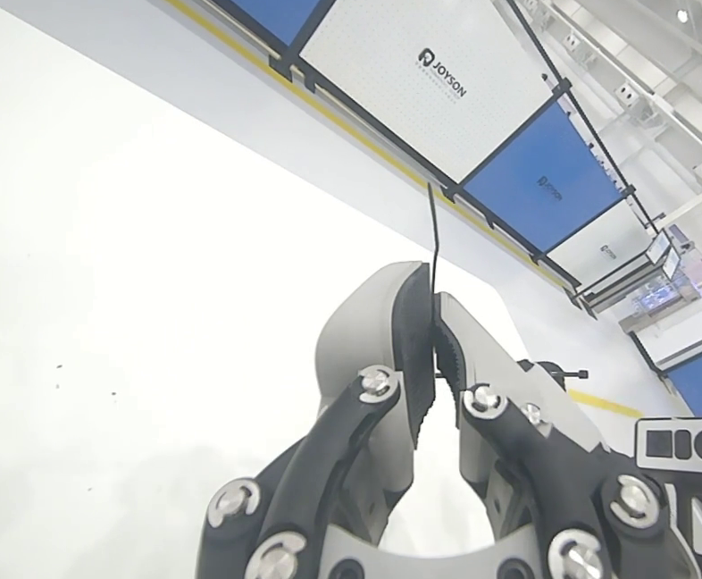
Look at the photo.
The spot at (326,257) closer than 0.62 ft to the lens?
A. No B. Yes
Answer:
A
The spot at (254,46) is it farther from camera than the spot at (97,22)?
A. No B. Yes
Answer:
B
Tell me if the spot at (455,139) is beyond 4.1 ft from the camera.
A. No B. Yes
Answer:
B
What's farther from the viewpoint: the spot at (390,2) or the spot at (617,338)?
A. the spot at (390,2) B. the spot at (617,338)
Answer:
B
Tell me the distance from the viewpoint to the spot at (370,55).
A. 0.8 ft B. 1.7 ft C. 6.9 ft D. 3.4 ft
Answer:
C
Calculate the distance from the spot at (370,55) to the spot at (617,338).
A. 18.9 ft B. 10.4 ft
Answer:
B
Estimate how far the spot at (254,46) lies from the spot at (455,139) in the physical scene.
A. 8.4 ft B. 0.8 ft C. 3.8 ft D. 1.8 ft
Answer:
C
